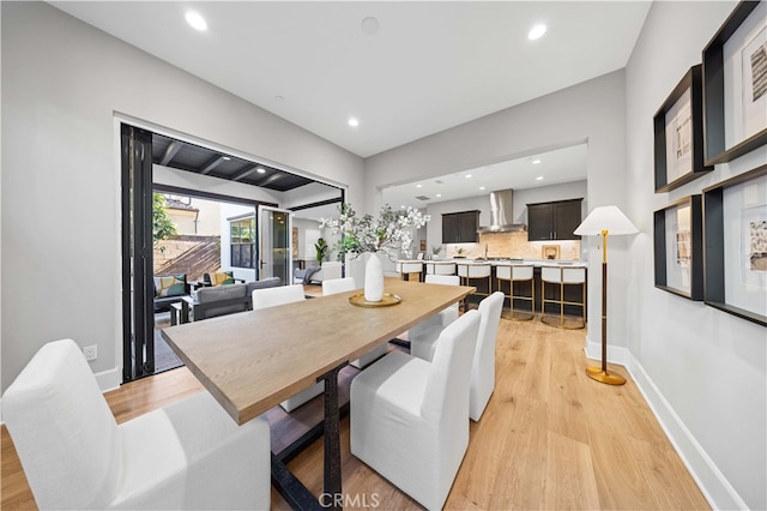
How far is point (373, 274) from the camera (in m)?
1.84
